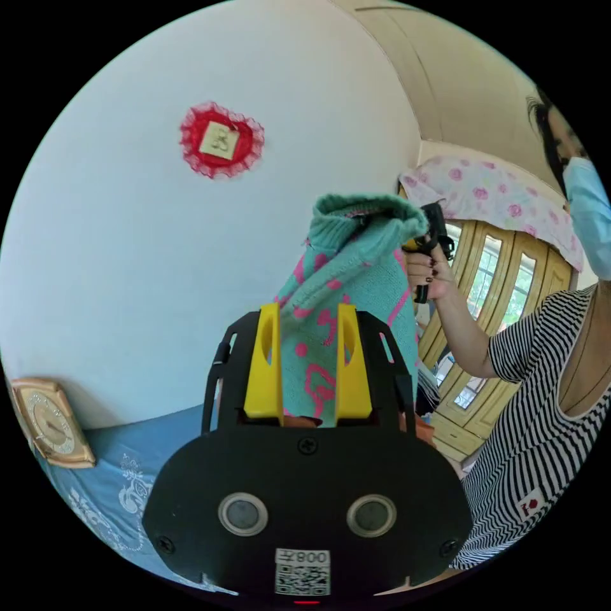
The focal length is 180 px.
Taking depth into account, what's the distance between the spot at pixel x=335, y=446 and the spot at pixel x=303, y=459?
Answer: 11 millimetres
Depth reading at the spot at pixel x=335, y=446?
Answer: 47 millimetres
Please compare the spot at pixel x=376, y=457 and the spot at pixel x=419, y=200 and say which is nearer to the camera.
Answer: the spot at pixel x=376, y=457
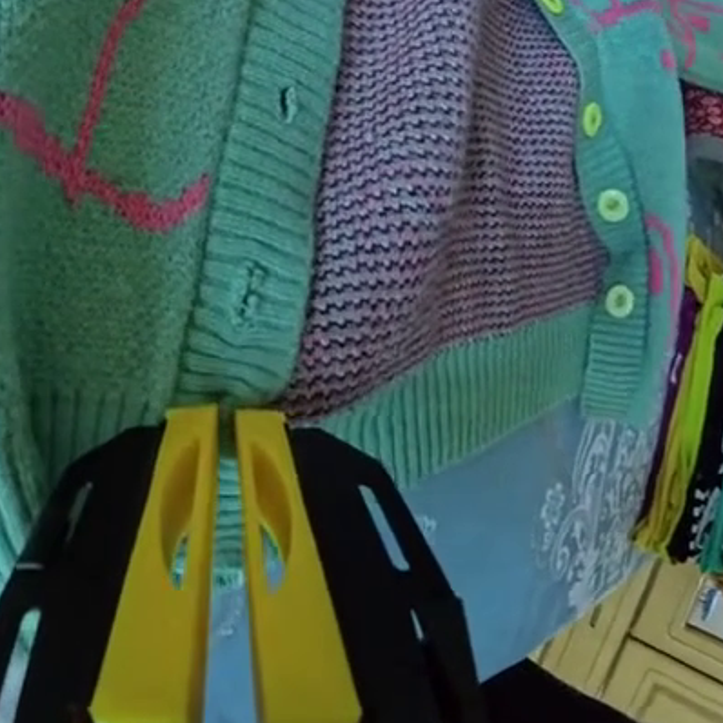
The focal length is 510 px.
Taking depth into account, what's the distance between the spot at pixel x=582, y=645 and the spot at pixel x=669, y=529?
Answer: 1556 millimetres
Depth reading at the spot at pixel x=496, y=560?
Answer: 430 millimetres
Please compare the spot at pixel x=554, y=600 and the spot at pixel x=669, y=529 and say which is nearer to the camera.
Answer: the spot at pixel x=554, y=600
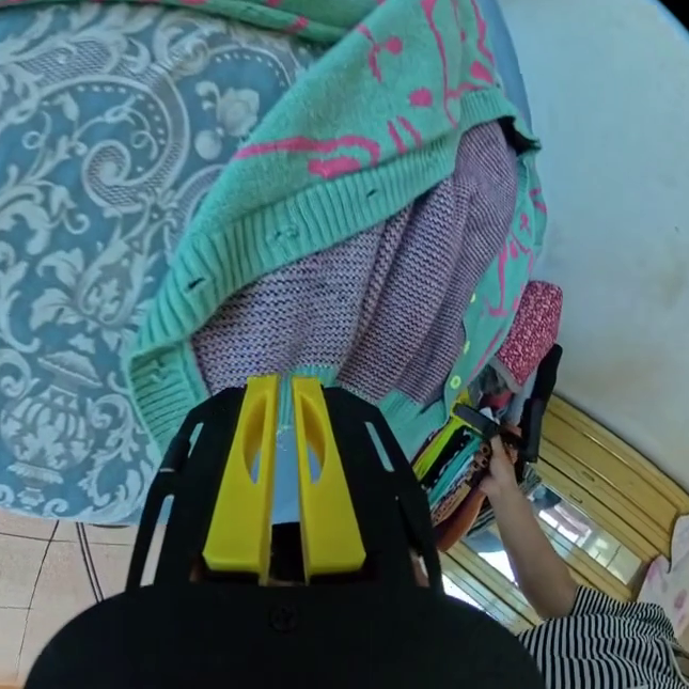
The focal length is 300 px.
Taking depth into account, what's the distance between the spot at pixel x=255, y=212 and the spot at pixel x=113, y=265?
Answer: 113 millimetres
Depth reading at the spot at pixel x=255, y=212?
Answer: 215 millimetres
Please compare the spot at pixel x=472, y=161 and the spot at pixel x=113, y=265 and say which is nearer to the camera.
Answer: the spot at pixel x=113, y=265
